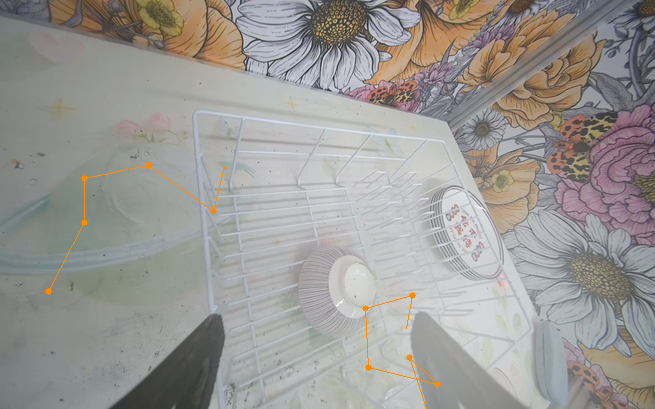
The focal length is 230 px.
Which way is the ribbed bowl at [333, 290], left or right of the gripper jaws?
Right

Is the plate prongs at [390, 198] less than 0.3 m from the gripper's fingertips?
No

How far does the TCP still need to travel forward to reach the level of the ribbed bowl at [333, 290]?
0.136 m

